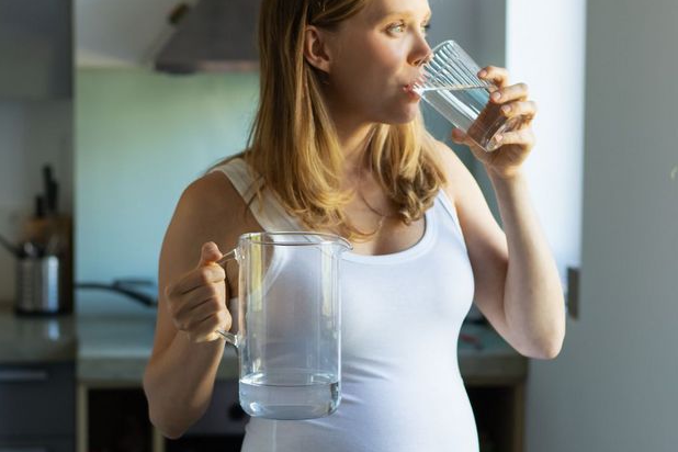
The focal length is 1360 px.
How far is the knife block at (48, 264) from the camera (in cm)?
354.1
